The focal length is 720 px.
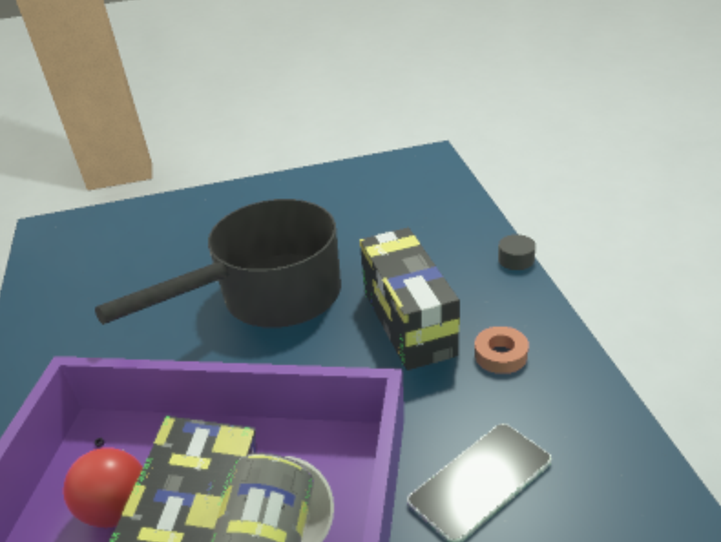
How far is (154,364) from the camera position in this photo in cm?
80.1

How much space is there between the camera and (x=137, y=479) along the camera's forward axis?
69.5 cm

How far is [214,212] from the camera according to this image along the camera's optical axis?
3.935 feet

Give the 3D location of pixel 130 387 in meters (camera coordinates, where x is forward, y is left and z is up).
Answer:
(0.820, 0.263, -0.134)

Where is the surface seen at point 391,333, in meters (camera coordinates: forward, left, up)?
(0.895, -0.039, -0.078)

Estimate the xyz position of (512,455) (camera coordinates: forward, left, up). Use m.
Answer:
(0.741, -0.159, -0.193)

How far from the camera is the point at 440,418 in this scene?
31.50 inches

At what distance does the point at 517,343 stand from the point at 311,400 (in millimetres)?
259

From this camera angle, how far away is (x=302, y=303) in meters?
0.94

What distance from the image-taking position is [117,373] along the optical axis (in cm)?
80.8

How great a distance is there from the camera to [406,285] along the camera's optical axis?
2.806ft

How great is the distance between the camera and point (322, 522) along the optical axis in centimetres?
65.4

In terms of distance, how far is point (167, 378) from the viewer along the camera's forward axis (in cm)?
80.2
